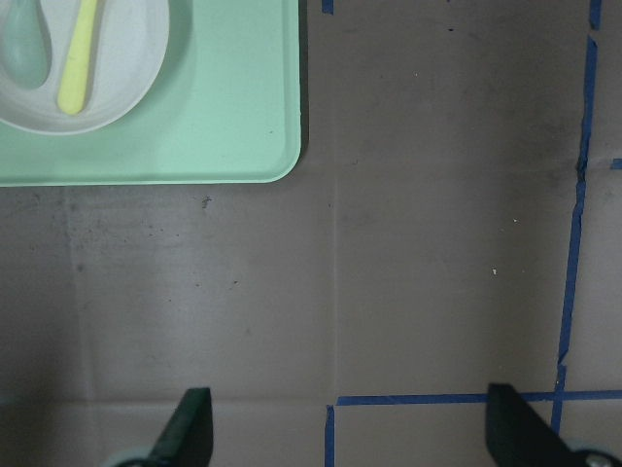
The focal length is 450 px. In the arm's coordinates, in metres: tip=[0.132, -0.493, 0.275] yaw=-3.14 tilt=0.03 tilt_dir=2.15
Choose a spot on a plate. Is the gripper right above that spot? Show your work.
Plate: pixel (118, 79)
Spot straight below the gripper: (323, 258)
Gap right in the picture ≈ -0.180 m
Gap up in the picture ≈ 0.167 m
Picture right, in the arm's axes = (cos(yaw), sin(yaw)) = (cos(-3.14), sin(-3.14)) = (-1.000, -0.002)
Picture up, in the arm's axes = (-sin(yaw), cos(yaw)) = (0.002, -1.000)
Move = gap right × picture right + gap up × picture up = -0.180 × (-1.000, -0.002) + 0.167 × (0.002, -1.000) = (0.180, -0.167) m
Target = tip + move = (0.132, -0.493) + (0.180, -0.167) = (0.312, -0.660) m
Distance to move = √(0.180² + (-0.167)²) = 0.246 m
Lined up (within 0.02 m)? 0.246 ≥ 0.02, so no
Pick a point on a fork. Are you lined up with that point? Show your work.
Fork: pixel (79, 59)
Spot straight below the gripper: (323, 258)
Gap right in the picture ≈ -0.209 m
Gap up in the picture ≈ 0.183 m
Picture right, in the arm's axes = (cos(yaw), sin(yaw)) = (cos(-3.14), sin(-3.14)) = (-1.000, -0.002)
Picture up, in the arm's axes = (-sin(yaw), cos(yaw)) = (0.002, -1.000)
Move = gap right × picture right + gap up × picture up = -0.209 × (-1.000, -0.002) + 0.183 × (0.002, -1.000) = (0.209, -0.183) m
Target = tip + move = (0.132, -0.493) + (0.209, -0.183) = (0.341, -0.676) m
Distance to move = √(0.209² + (-0.183)²) = 0.278 m
Lined up (within 0.02 m)? 0.278 ≥ 0.02, so no
